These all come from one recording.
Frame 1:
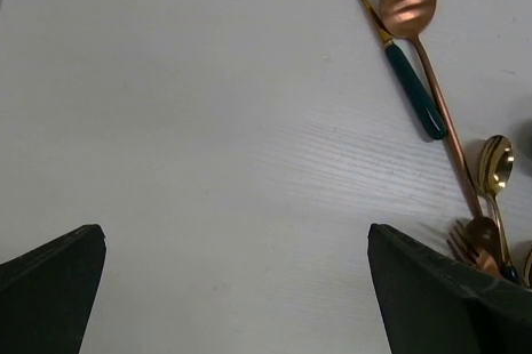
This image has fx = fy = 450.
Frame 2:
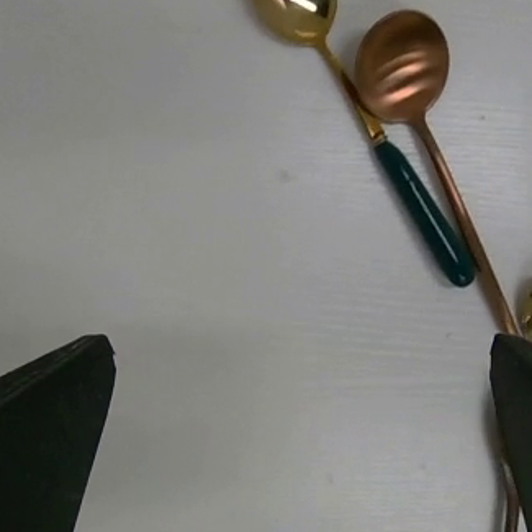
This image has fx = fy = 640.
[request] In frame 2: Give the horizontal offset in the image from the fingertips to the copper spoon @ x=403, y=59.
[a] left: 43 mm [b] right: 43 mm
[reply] b
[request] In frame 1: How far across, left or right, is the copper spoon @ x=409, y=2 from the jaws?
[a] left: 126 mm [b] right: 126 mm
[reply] b
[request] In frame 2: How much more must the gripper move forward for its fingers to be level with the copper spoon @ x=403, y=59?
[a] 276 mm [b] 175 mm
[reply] b
